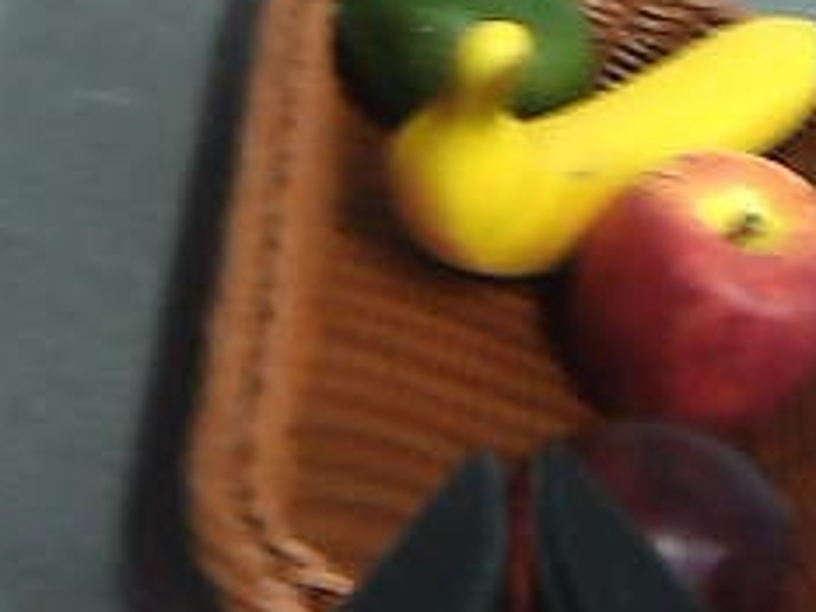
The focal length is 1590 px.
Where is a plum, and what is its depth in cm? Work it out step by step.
Position in the image: (698, 512)
Endpoints: (616, 421), (782, 587)
Size in the image = √((782 − 616)² + (587 − 421)²) = 235 px
Actual size ≈ 4.8 cm
Depth = focal length × actual size / size in the image = 1590 × 4.8 / 235 = 32.5 cm
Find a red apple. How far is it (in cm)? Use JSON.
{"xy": [705, 288], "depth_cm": 38.5}
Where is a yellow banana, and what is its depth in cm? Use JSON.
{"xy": [586, 155], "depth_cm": 43.1}
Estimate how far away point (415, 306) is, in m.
0.42
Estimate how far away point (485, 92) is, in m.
0.36
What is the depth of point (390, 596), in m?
0.10
